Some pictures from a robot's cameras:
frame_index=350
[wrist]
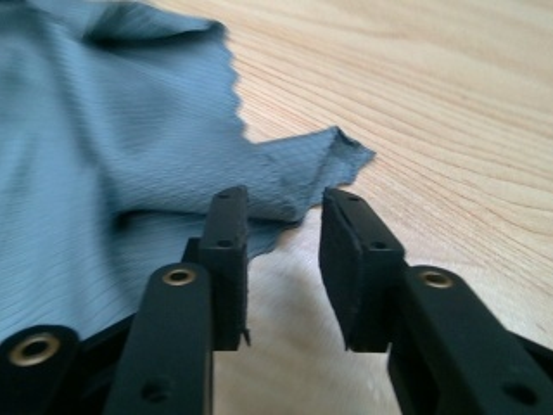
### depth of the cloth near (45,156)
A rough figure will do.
It's 0.14 m away.

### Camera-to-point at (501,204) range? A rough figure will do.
The point at (501,204) sits about 0.14 m away.

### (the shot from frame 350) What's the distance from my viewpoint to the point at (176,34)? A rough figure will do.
The depth is 0.17 m.

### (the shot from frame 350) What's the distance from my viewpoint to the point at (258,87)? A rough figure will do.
Maybe 0.16 m.

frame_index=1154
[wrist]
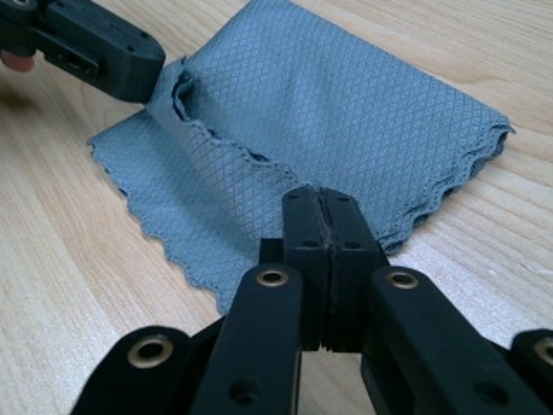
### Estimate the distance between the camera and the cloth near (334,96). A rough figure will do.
Close to 0.14 m.

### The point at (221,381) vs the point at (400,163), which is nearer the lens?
It's the point at (221,381).

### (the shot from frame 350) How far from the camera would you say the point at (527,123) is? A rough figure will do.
0.16 m.

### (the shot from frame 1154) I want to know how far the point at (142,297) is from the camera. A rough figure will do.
Close to 0.12 m.

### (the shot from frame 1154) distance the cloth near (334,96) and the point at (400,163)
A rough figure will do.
About 0.04 m, straight-line.

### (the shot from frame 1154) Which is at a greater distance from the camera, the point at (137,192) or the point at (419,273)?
The point at (137,192), I'd say.

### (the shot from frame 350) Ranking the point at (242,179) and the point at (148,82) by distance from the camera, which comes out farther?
The point at (148,82).

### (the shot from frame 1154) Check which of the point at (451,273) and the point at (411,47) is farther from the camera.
It would be the point at (411,47).

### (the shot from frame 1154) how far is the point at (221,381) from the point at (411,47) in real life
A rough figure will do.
That's roughly 0.18 m.

